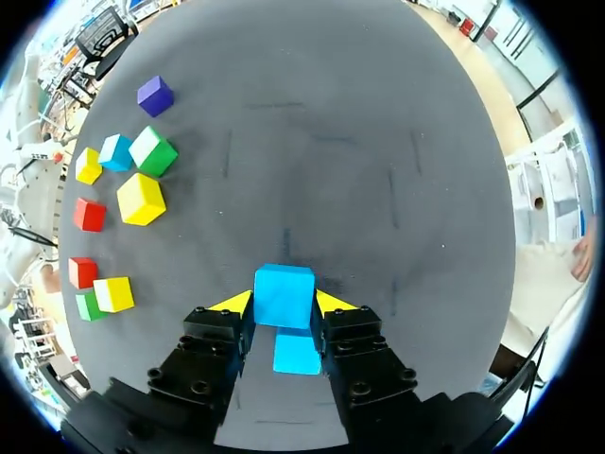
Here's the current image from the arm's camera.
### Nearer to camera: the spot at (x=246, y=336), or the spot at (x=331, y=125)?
spot at (x=246, y=336)

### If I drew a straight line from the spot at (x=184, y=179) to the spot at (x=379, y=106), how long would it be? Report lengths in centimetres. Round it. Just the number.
18

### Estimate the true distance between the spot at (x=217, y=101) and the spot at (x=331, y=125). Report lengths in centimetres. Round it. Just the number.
11

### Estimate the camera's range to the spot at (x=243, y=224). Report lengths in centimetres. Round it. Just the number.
14

